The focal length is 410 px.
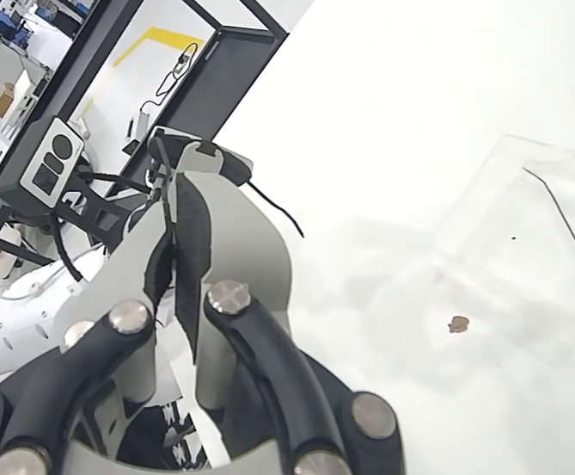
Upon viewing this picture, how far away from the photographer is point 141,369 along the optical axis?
0.279 ft

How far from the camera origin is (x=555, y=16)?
1.181ft

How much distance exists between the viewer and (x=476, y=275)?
331 mm

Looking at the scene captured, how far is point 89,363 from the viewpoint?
0.073m

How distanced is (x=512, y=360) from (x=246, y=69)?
857 millimetres

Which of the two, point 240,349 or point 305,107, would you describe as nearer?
point 240,349

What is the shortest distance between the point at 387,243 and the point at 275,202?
0.482 ft

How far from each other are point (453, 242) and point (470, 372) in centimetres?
9.0

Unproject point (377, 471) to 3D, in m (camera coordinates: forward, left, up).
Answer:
(0.073, -0.013, -0.036)

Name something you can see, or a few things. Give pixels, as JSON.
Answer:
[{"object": "zip tie", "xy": [281, 207]}]

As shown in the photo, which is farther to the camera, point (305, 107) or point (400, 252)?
point (305, 107)

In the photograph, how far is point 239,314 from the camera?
82 mm

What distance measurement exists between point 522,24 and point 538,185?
153 millimetres

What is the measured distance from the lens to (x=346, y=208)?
42.1 centimetres

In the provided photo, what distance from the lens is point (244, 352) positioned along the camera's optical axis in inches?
3.14

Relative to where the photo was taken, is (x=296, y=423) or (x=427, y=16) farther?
(x=427, y=16)

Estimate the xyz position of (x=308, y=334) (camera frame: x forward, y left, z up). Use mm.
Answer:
(397, -14, -88)

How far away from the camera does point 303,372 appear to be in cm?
7.7
